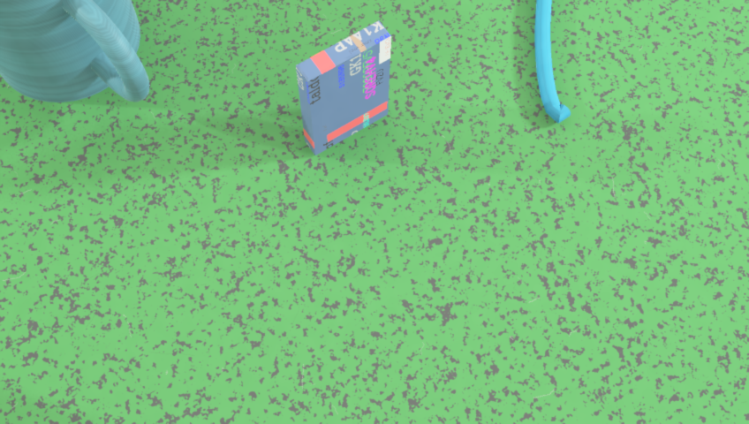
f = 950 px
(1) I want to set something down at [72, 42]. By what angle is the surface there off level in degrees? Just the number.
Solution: 90
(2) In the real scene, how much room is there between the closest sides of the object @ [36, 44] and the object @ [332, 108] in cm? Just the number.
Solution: 6.0
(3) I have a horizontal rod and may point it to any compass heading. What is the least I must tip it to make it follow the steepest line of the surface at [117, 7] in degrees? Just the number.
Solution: 90
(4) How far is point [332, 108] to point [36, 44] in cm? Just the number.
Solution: 12.0
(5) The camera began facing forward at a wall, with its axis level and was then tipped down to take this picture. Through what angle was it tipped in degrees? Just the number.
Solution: 66
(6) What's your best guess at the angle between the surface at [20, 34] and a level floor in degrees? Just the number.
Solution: 90
